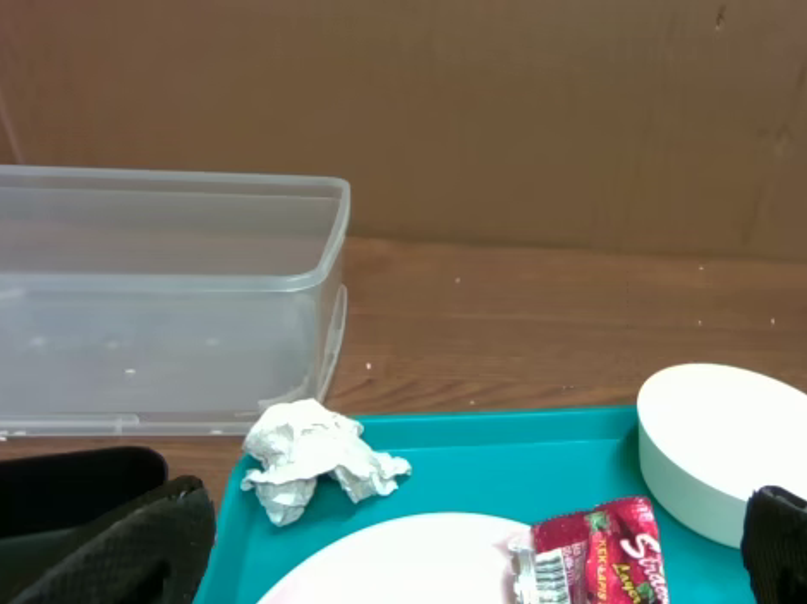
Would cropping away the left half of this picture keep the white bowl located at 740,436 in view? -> Yes
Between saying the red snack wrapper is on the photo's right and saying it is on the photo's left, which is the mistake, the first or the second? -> The second
